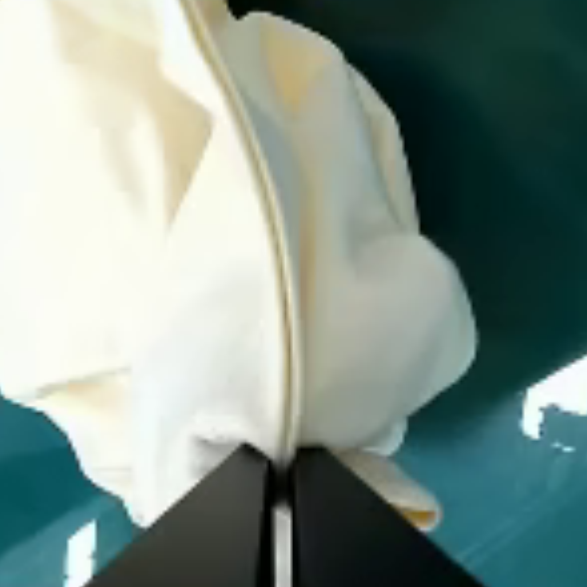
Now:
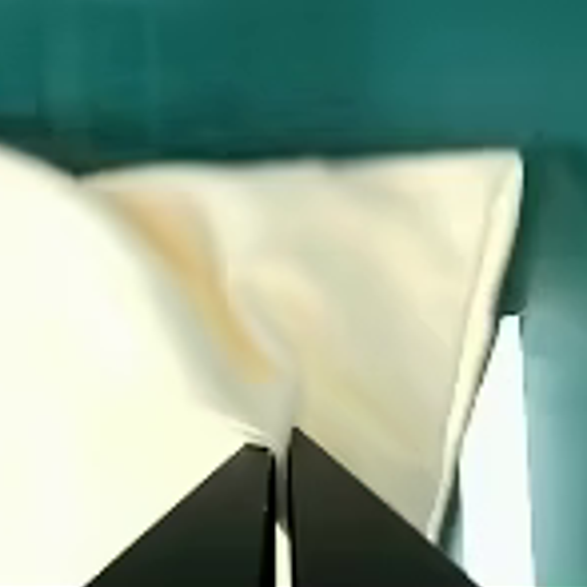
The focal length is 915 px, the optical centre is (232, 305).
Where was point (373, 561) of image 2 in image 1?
on the gripper
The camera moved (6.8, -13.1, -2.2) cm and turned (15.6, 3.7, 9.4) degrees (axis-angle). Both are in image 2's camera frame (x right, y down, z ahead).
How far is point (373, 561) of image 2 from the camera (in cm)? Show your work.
Same point in image 1: it moves with the camera, so can't triangulate
Depth by eye ≈ 11.1 cm
